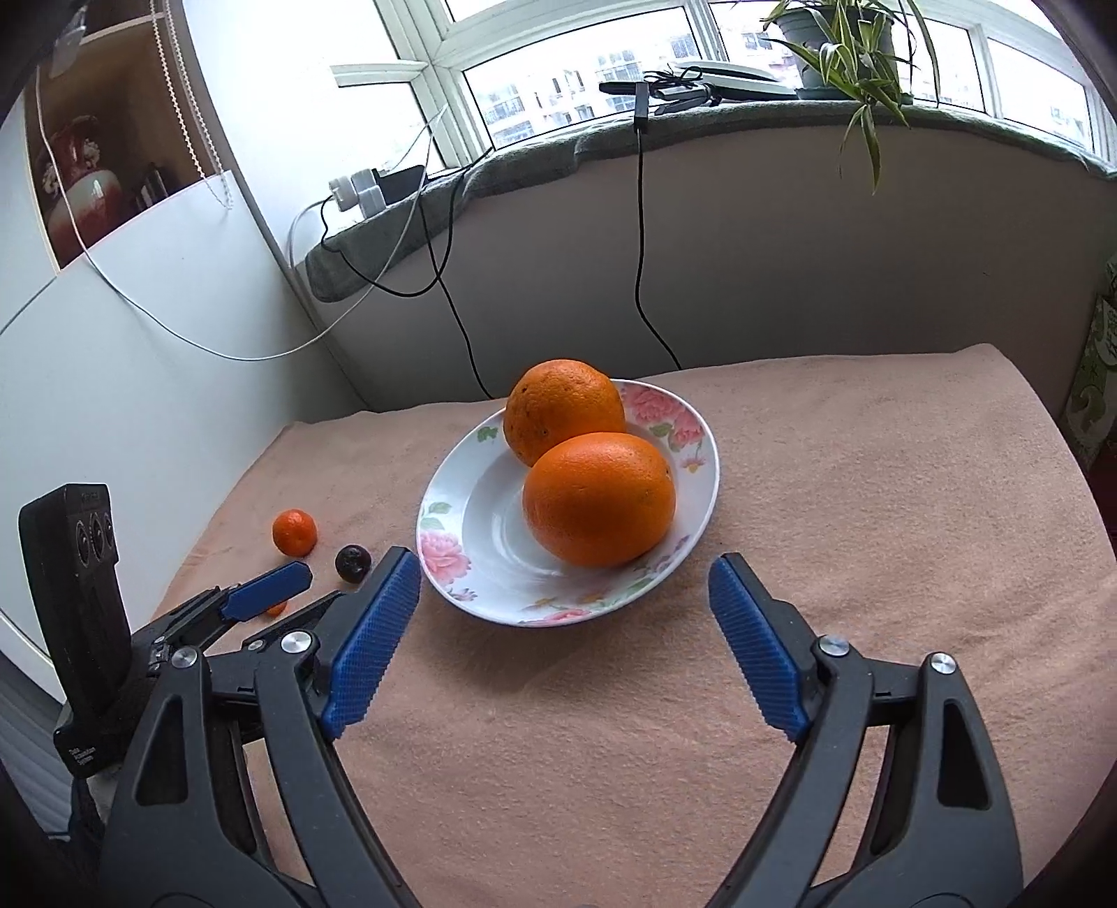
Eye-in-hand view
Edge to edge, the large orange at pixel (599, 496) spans 70 mm.
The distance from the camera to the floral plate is 239 mm.
